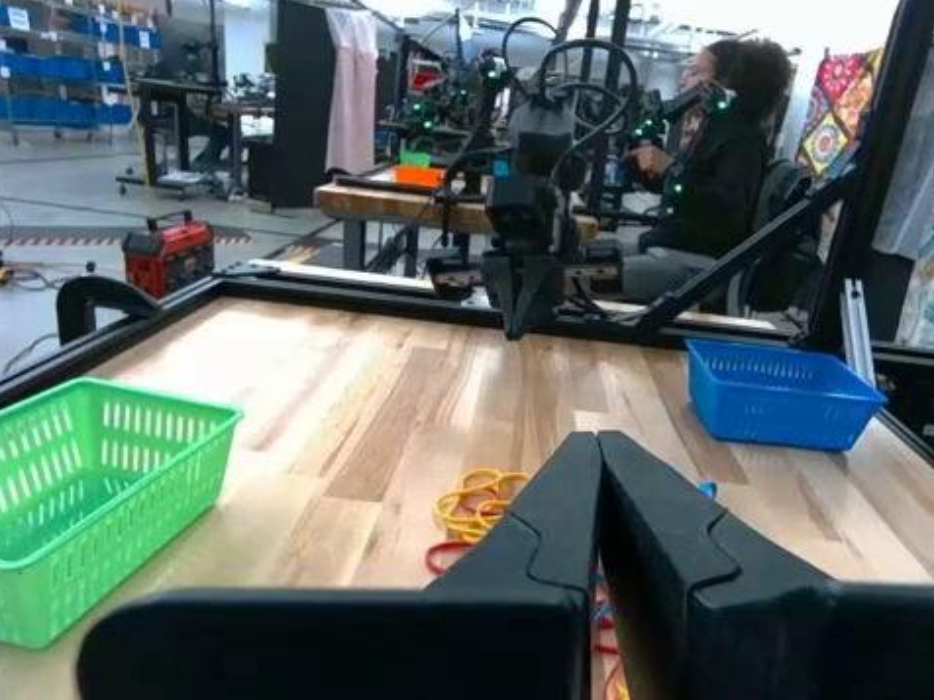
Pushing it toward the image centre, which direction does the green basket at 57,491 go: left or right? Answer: right
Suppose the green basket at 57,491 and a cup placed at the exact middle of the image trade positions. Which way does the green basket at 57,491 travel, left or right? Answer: right
